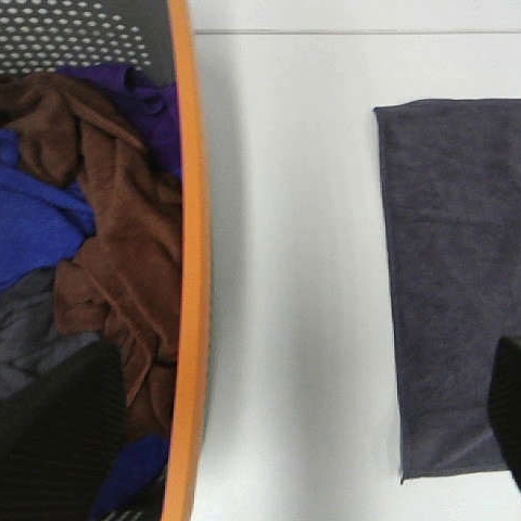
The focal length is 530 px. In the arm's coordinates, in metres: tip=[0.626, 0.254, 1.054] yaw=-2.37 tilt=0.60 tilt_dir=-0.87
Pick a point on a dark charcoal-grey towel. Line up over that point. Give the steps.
Dark charcoal-grey towel: pixel (520, 201)
Spot straight below the gripper: (276, 370)
Error right in the picture ≈ 0.219 m
Error up in the picture ≈ 0.152 m
Picture right, in the arm's axes = (cos(yaw), sin(yaw)) = (cos(-2.37), sin(-2.37)) = (-0.717, -0.697)
Picture up, in the arm's axes = (-sin(yaw), cos(yaw)) = (0.697, -0.717)
Move = error right × picture right + error up × picture up = 0.219 × (-0.717, -0.697) + 0.152 × (0.697, -0.717) = (-0.051, -0.262) m
New position = tip + move = (0.626, 0.254) + (-0.051, -0.262) = (0.575, -0.008) m
Length of the move = √((-0.051)² + (-0.262)²) = 0.267 m
Lined up to begin with (within 0.02 m)? 0.267 ≥ 0.02, so no
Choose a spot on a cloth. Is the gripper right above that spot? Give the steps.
Cloth: pixel (119, 287)
Spot straight below the gripper: (276, 370)
Error right in the picture ≈ -0.110 m
Error up in the picture ≈ 0.055 m
Picture right, in the arm's axes = (cos(yaw), sin(yaw)) = (cos(-2.37), sin(-2.37)) = (-0.717, -0.697)
Picture up, in the arm's axes = (-sin(yaw), cos(yaw)) = (0.697, -0.717)
Move = error right × picture right + error up × picture up = -0.110 × (-0.717, -0.697) + 0.055 × (0.697, -0.717) = (0.117, 0.037) m
New position = tip + move = (0.626, 0.254) + (0.117, 0.037) = (0.743, 0.291) m
Length of the move = √(0.117² + 0.037²) = 0.123 m
Lined up (within 0.02 m)? 0.123 ≥ 0.02, so no
